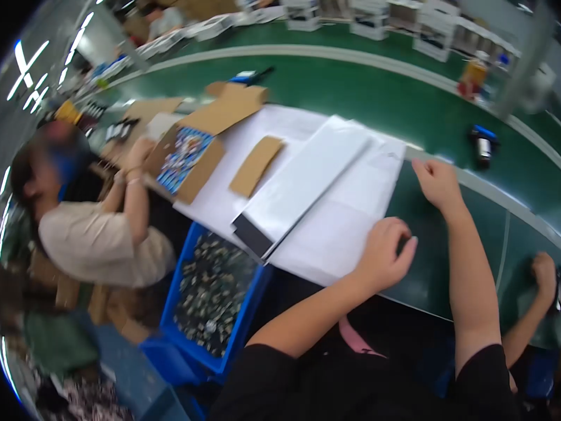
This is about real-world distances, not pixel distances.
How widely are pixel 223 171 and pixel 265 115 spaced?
19.9 centimetres

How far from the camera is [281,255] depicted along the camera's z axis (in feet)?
1.384

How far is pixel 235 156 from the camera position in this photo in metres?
0.533

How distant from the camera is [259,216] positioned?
44.1cm

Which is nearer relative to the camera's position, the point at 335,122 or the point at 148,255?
the point at 335,122

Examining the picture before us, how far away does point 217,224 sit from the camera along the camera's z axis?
47.9 cm

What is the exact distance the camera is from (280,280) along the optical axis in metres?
0.650

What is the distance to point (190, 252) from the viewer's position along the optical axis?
2.075ft

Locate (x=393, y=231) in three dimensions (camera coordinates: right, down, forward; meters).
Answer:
(0.185, 0.034, 0.317)

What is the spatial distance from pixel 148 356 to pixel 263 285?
911mm

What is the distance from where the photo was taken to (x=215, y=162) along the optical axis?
2.227 feet

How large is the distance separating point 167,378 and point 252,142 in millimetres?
1202

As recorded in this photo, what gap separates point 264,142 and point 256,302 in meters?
0.433

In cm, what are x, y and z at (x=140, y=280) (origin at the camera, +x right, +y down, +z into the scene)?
(-54.5, 25.9, 67.0)

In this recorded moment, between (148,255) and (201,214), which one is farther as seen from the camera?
(148,255)

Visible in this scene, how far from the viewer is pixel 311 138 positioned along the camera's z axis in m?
0.480

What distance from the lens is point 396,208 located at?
1.288ft

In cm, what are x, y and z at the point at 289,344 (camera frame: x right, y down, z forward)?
(1.1, 21.7, 30.0)

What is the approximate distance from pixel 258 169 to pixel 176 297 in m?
0.492

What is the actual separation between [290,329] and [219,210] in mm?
307
